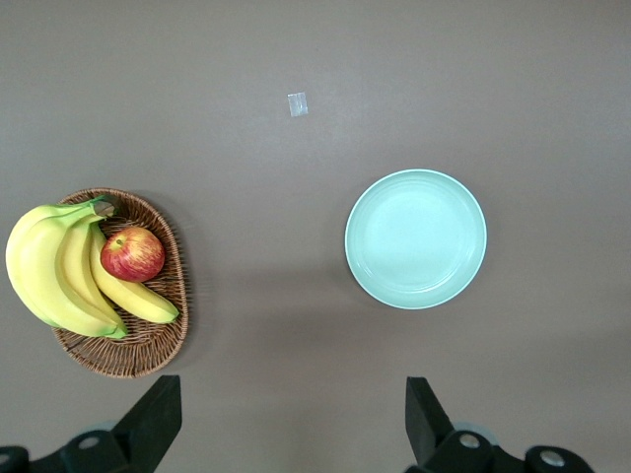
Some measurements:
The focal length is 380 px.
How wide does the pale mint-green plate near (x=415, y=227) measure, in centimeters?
19.6
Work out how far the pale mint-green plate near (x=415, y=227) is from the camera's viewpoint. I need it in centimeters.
54.8
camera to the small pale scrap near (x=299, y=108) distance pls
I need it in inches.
20.9
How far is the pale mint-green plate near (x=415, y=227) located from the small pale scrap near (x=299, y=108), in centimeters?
23.4
